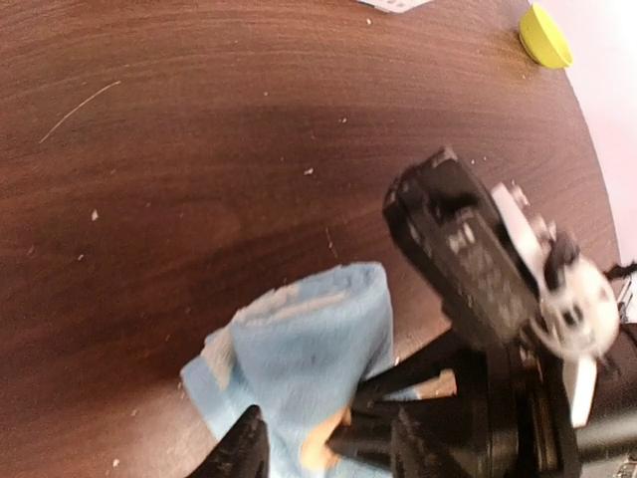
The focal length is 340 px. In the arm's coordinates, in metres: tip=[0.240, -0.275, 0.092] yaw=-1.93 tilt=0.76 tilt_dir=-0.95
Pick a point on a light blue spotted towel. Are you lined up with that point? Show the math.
Light blue spotted towel: pixel (293, 354)
Going straight down, the gripper lands at: (284, 393)
Offset right in the picture ≈ 0.003 m
Offset up in the picture ≈ 0.017 m
Picture right, in the arm's axes = (cos(yaw), sin(yaw)) = (cos(-1.93), sin(-1.93)) = (-0.352, -0.936)
Picture up, in the arm's axes = (-sin(yaw), cos(yaw)) = (0.936, -0.352)
Move = offset right × picture right + offset up × picture up = 0.003 × (-0.352, -0.936) + 0.017 × (0.936, -0.352) = (0.015, -0.009) m
Goal = tip + move = (0.240, -0.275) + (0.015, -0.009) = (0.255, -0.284) m
Length of the move = √(0.015² + (-0.009)²) = 0.017 m
Lined up (within 0.02 m)? 0.017 < 0.02, so yes
